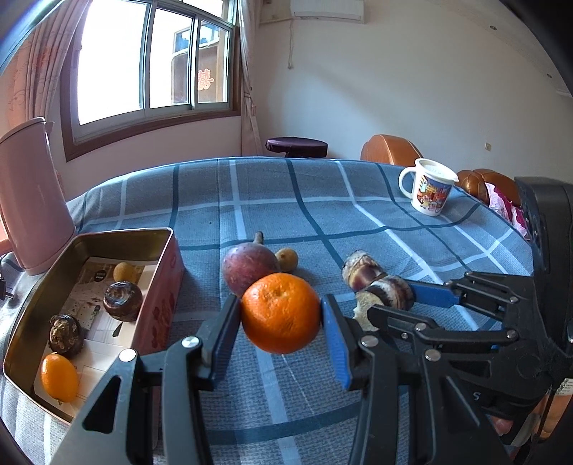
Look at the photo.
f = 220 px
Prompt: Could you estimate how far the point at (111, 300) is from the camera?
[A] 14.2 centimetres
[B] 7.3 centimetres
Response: A

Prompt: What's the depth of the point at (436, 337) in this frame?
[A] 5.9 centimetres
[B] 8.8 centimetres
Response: B

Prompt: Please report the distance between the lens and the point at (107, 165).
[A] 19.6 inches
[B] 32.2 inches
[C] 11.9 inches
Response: B

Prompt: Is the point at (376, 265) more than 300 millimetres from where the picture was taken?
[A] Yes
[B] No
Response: B

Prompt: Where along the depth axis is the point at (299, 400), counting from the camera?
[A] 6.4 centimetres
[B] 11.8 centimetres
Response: B

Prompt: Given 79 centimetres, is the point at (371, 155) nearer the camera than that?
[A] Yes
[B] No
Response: B

